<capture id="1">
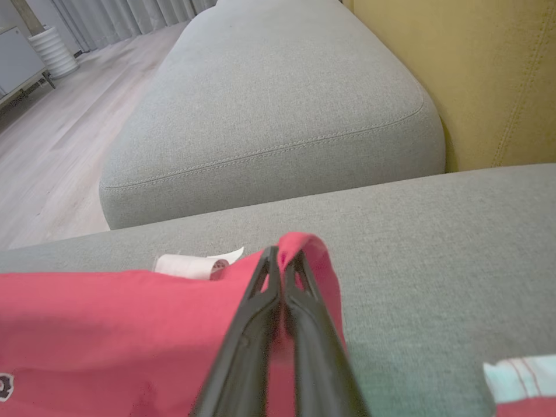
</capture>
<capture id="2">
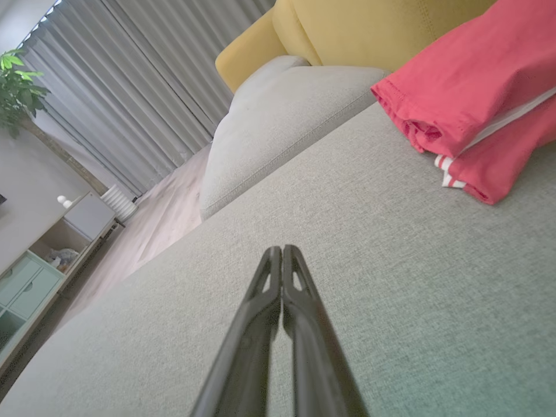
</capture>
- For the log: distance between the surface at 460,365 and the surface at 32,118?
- 416.7 cm
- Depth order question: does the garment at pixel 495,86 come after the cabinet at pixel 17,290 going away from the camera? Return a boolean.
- False
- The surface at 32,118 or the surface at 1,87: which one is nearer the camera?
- The surface at 1,87
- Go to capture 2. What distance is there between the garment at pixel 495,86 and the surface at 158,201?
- 313.1 cm
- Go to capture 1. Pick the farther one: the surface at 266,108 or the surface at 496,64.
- The surface at 266,108
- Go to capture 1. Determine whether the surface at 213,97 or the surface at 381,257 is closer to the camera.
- The surface at 381,257
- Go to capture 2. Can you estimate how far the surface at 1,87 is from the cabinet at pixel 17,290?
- 202.9 cm
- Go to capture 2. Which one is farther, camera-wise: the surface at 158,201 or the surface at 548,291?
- The surface at 158,201
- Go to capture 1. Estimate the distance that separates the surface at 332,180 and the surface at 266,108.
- 15.0 cm
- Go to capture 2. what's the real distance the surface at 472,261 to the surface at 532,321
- 4.0 cm
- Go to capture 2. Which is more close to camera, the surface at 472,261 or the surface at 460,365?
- The surface at 460,365
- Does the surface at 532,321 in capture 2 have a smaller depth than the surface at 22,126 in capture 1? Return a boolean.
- True
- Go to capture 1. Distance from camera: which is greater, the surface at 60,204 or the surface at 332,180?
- The surface at 60,204
